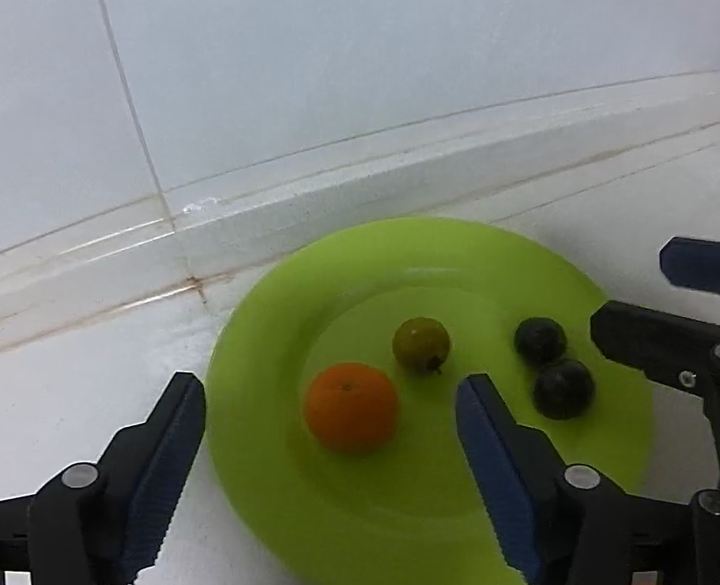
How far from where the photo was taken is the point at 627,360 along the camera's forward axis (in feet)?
0.404

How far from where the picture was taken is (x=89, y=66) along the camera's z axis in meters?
0.189

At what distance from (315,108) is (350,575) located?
0.769ft

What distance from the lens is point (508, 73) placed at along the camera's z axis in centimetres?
29.4

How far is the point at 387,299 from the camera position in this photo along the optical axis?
27.2 centimetres

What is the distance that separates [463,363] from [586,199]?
0.605 ft

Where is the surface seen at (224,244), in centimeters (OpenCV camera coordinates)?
(-8.1, -2.8, 28.2)

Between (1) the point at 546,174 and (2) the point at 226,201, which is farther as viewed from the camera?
(1) the point at 546,174

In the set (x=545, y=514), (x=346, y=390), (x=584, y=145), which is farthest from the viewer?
(x=584, y=145)

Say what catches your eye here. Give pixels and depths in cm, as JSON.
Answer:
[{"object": "green plate", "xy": [613, 433], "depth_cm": 20.0}, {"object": "orange", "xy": [351, 405], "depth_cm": 19.7}, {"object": "small yellow-green fruit", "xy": [422, 344], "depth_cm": 22.7}]

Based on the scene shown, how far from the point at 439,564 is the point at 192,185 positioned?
0.231 metres

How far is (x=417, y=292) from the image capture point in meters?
0.275

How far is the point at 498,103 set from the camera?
309 millimetres

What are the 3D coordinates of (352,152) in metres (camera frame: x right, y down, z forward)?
(-0.004, -0.086, 0.290)

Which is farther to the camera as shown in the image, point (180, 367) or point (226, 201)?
point (226, 201)

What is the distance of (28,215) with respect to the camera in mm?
226

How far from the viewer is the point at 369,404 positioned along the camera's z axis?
0.652ft

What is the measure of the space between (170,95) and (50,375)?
18.0 centimetres
